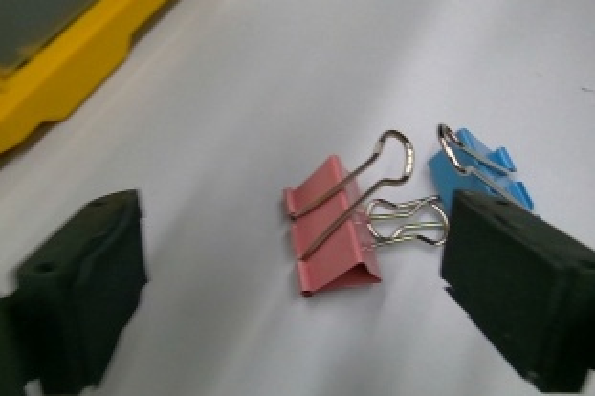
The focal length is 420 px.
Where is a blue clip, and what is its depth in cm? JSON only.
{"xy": [477, 169], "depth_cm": 13.1}
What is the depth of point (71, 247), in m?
0.073
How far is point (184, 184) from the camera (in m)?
0.174
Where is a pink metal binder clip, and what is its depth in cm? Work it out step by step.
Pixel: (337, 238)
Opposite edges: (327, 158), (378, 263)
Size in the image = √((378 - 327)² + (263 - 158)²) = 117 px
Real size ≈ 4.0 cm
Depth = focal length × real size / size in the image = 420 × 4.0 / 117 = 14.4 cm
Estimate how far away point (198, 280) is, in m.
0.151
